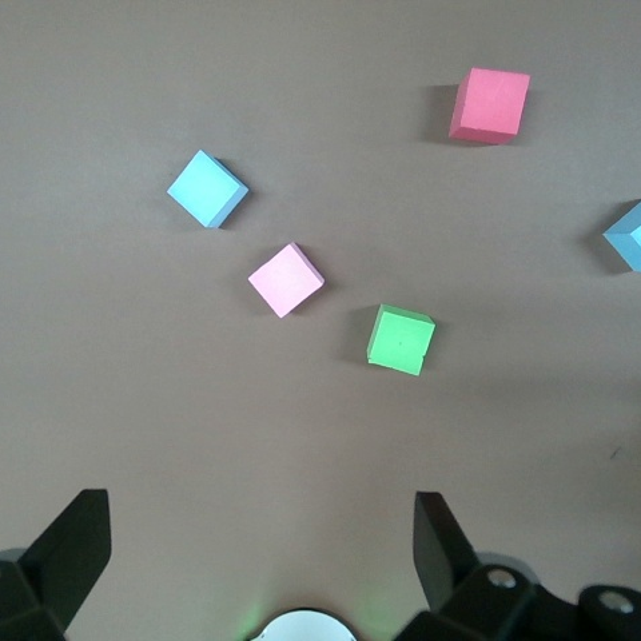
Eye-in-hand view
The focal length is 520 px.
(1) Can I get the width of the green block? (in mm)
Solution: 66mm
